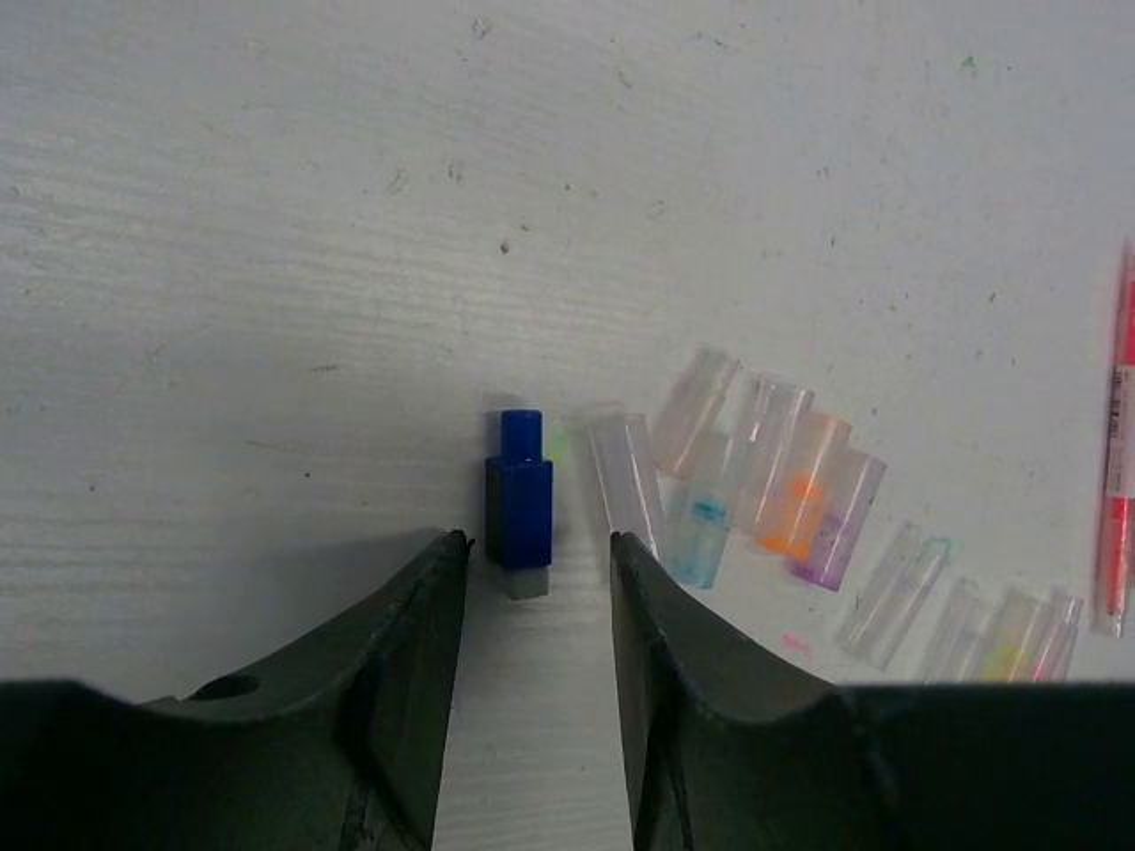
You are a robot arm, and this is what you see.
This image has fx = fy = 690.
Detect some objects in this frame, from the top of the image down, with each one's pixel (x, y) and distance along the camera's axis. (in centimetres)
1. clear plastic tube: [696, 401]; 17.4 cm
2. clear plastic tube: [774, 410]; 18.4 cm
3. clear plastic tube: [859, 476]; 20.0 cm
4. blue plastic block: [518, 479]; 14.4 cm
5. clear plastic tube: [626, 479]; 16.7 cm
6. clear plastic tube: [793, 522]; 19.0 cm
7. clear plastic tube: [699, 534]; 17.7 cm
8. clear plastic tube: [901, 582]; 21.2 cm
9. clear plastic tube: [1022, 628]; 23.9 cm
10. clear plastic tube: [956, 649]; 22.6 cm
11. clear plastic tube: [1052, 658]; 24.9 cm

